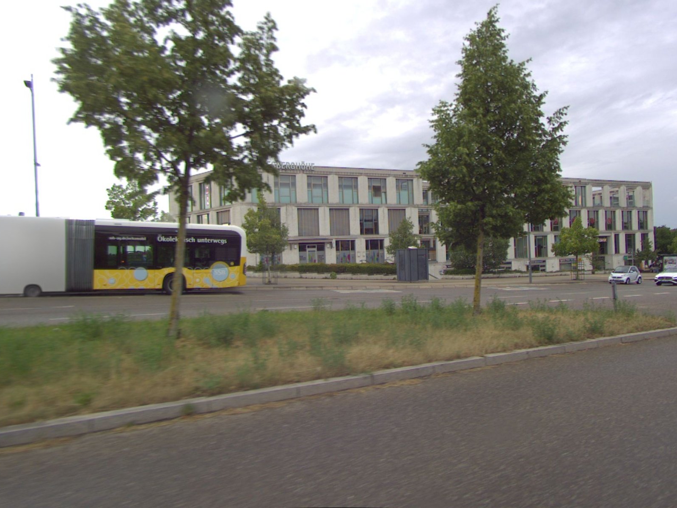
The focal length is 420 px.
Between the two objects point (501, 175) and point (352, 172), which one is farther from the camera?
point (352, 172)

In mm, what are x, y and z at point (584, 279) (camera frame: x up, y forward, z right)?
(-2114, 35954, 21352)

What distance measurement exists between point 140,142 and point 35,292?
1646 cm

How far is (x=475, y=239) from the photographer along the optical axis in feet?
33.8

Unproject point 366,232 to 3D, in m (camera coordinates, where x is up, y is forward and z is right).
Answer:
(2.76, 55.27, 3.73)

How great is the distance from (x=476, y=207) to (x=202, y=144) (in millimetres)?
7018

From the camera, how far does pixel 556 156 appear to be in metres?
9.36

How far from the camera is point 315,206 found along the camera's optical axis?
174 ft

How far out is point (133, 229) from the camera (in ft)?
63.4

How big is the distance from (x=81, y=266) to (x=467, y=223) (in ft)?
53.9

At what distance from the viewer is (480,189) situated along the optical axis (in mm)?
10085

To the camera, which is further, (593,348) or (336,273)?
(336,273)

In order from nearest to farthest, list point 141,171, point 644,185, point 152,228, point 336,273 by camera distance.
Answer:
point 141,171 → point 152,228 → point 336,273 → point 644,185

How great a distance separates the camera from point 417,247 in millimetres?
34800

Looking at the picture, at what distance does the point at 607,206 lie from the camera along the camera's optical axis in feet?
239

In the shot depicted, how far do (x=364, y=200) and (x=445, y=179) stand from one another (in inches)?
1793

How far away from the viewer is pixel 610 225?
73.2 meters

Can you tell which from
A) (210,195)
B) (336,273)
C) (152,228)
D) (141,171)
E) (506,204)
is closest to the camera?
(141,171)

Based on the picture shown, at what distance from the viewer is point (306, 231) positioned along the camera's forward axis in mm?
52554

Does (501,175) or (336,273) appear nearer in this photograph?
(501,175)

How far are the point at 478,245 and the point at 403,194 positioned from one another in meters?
48.4

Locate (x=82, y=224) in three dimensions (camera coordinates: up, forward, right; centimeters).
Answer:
(128, 1860, -1133)

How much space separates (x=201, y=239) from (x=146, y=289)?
4.31 meters
